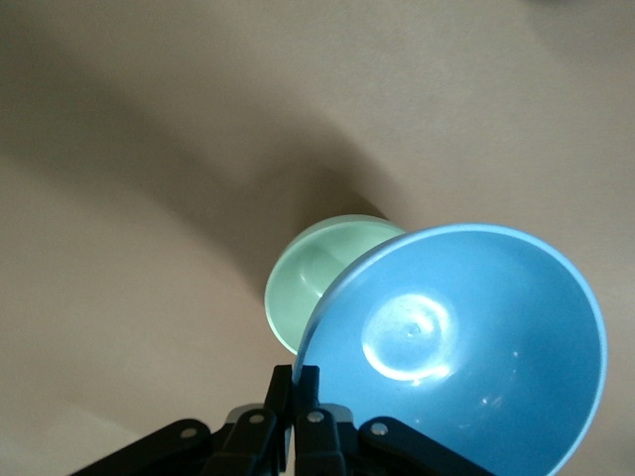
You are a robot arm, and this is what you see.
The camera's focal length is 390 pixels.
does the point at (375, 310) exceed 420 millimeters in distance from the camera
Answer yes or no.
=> no
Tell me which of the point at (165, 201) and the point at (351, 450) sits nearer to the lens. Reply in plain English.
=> Going with the point at (351, 450).
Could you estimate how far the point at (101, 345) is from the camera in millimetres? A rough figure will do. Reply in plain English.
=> About 362 millimeters.
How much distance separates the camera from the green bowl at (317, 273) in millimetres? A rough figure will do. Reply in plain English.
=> 322 millimeters.
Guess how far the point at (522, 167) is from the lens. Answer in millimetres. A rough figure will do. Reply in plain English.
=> The camera is 310 millimeters from the point at (522, 167).
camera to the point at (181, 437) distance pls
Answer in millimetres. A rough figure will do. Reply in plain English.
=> That's 106 millimeters.
